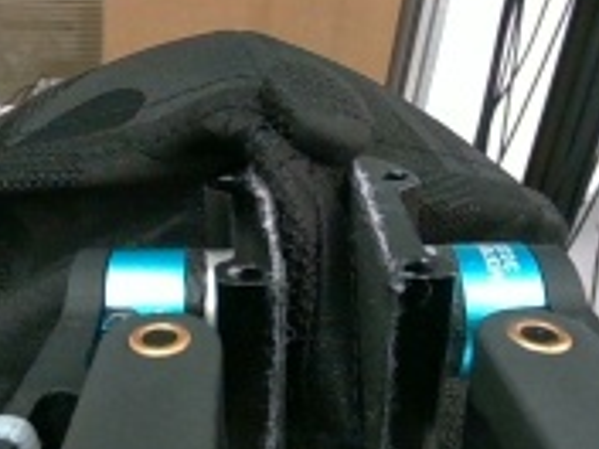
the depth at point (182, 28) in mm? 1787 mm
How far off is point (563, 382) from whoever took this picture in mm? 67 mm
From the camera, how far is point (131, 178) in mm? 110 mm
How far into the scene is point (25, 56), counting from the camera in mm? 2272 mm
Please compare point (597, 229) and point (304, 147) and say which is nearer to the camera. point (304, 147)
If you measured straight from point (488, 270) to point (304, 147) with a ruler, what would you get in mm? 39 mm
